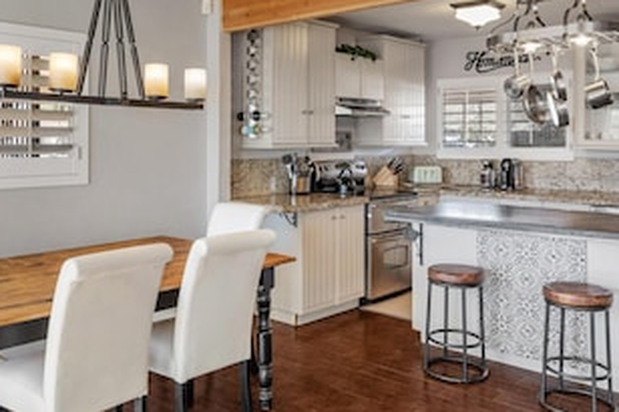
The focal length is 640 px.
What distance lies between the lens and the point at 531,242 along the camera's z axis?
3923mm

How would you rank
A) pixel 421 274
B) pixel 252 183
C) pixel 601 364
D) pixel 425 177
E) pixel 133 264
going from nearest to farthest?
pixel 133 264, pixel 601 364, pixel 421 274, pixel 252 183, pixel 425 177

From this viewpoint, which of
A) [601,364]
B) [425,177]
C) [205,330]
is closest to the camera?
[205,330]

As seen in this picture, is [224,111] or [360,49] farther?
[360,49]

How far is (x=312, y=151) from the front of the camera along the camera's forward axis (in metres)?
5.76

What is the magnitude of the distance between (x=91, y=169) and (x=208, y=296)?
5.63 feet

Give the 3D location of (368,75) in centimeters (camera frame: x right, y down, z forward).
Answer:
(53, -119, 584)

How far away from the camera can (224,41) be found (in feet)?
15.2

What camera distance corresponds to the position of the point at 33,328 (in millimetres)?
2290

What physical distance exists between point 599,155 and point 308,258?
2.87 meters

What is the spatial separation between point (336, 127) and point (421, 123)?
1030 millimetres

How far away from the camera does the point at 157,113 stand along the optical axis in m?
4.36

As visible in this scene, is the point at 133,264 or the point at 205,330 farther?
the point at 205,330

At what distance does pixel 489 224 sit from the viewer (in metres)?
3.69

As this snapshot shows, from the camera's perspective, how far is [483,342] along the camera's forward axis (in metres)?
3.91

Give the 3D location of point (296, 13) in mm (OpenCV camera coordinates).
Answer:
(-94, -1274, 4194)

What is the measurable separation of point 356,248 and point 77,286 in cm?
329

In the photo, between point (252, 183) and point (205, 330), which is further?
point (252, 183)

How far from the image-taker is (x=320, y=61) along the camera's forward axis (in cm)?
524

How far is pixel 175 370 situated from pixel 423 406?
1.41 metres

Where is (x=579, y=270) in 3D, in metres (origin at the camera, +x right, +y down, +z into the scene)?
(1.51, 0.36, 3.75)

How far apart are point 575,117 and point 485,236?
7.41ft

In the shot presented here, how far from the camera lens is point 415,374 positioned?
3895 mm
